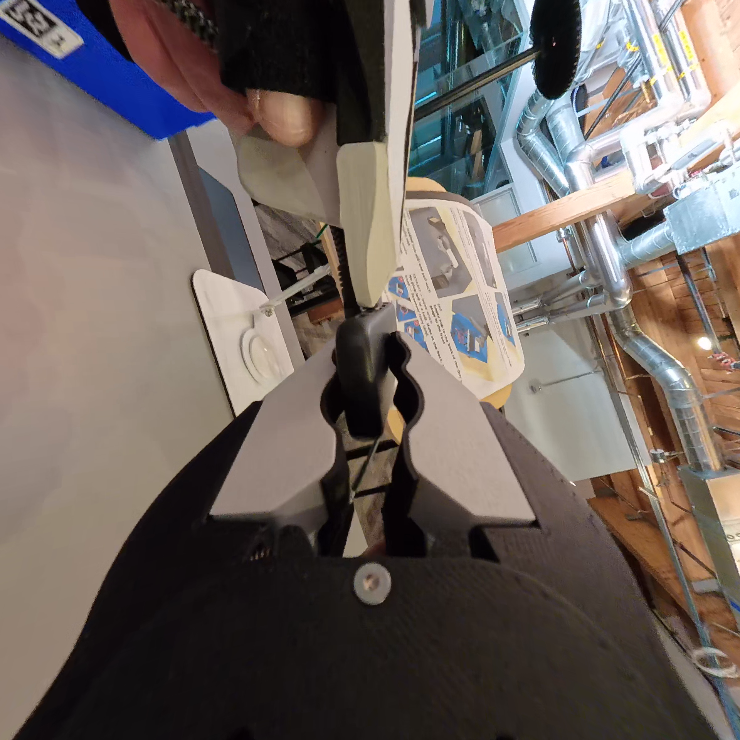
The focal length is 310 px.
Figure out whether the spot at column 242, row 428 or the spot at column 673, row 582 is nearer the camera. spot at column 242, row 428
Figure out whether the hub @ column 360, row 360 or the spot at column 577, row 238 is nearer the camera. hub @ column 360, row 360
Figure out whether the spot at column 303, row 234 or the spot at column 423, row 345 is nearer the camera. spot at column 423, row 345
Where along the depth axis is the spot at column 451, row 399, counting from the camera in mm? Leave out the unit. 95
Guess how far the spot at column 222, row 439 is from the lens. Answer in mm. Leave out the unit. 80
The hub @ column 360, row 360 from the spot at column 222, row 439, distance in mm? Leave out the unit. 44
